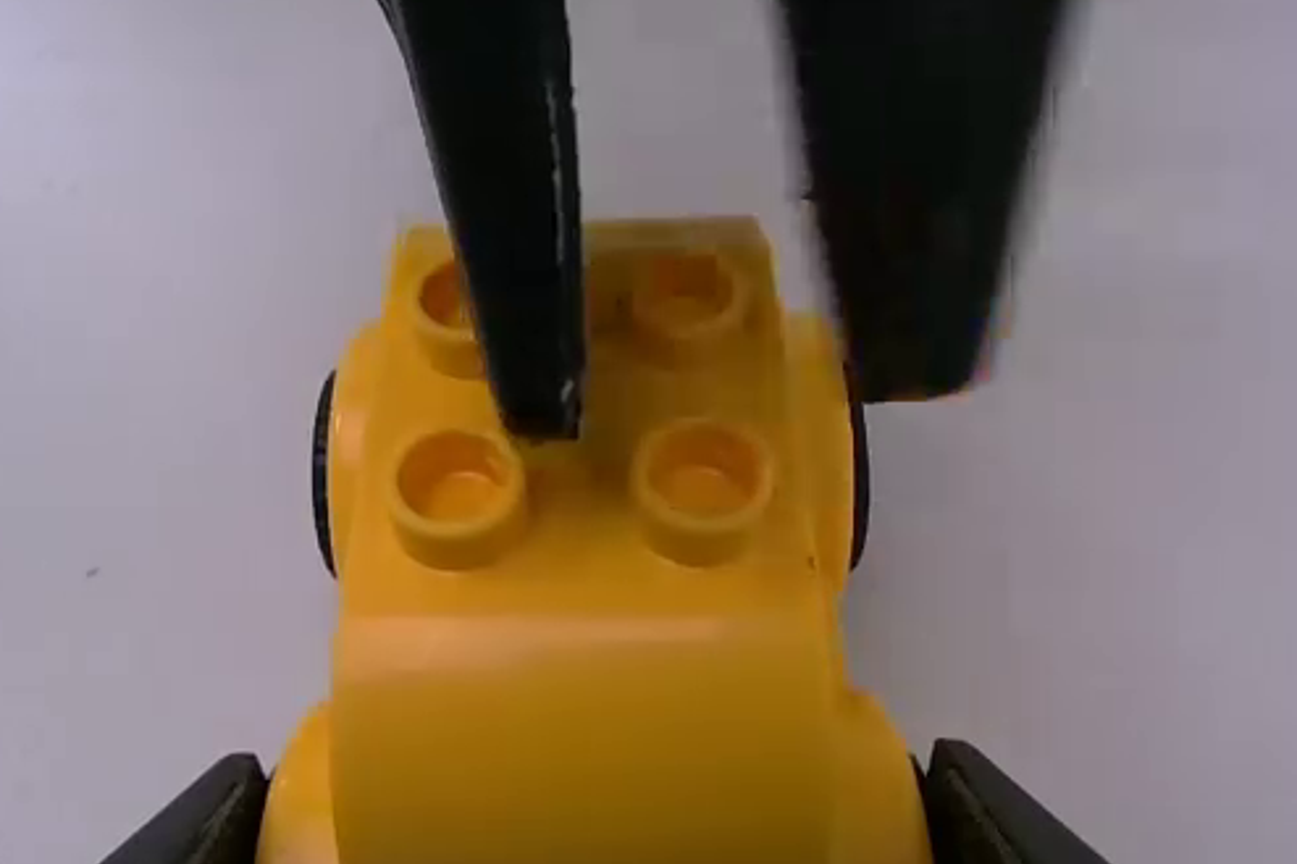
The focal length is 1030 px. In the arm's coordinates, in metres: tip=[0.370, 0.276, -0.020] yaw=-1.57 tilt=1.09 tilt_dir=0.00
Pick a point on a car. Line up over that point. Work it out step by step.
Car: at (584, 741)
Where the gripper would land: (601, 812)
Error right in the picture ≈ -0.001 m
Error up in the picture ≈ -0.004 m
Picture right, in the arm's axes = (cos(yaw), sin(yaw)) = (cos(-1.57), sin(-1.57)) = (0.001, -1.000)
Picture up, in the arm's axes = (-sin(yaw), cos(yaw)) = (1.000, 0.001)
Move = error right · picture right + error up · picture up = -0.001 · (0.001, -1.000) + (-0.004) · (1.000, 0.001) = (-0.004, 0.001) m
Target = tip + move = (0.370, 0.276) + (-0.004, 0.001) = (0.366, 0.277) m
Length of the move = √((-0.004)² + 0.001²) = 0.004 m
Lined up before moving (within 0.02 m)? 0.004 < 0.02, so yes
